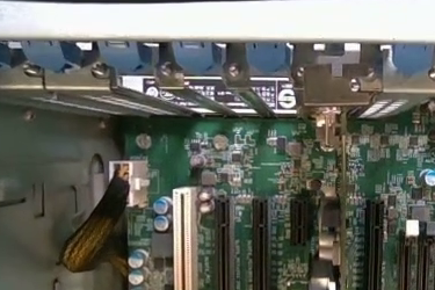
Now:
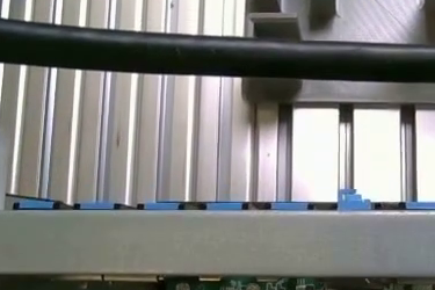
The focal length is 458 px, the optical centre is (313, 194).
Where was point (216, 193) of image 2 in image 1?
hidden
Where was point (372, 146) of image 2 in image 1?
out of view
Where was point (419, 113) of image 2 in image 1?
out of view
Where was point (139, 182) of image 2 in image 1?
hidden
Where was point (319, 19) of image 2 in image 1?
out of view
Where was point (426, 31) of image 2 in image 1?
out of view
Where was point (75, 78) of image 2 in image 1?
out of view
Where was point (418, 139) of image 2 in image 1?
out of view
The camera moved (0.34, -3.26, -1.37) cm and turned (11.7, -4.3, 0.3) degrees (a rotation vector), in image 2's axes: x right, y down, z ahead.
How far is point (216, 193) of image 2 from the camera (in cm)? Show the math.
In image 1: hidden, so can't triangulate
Depth ≈ 28.9 cm
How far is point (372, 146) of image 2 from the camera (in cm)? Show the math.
In image 1: out of view, so can't triangulate
Depth ≈ 29.1 cm
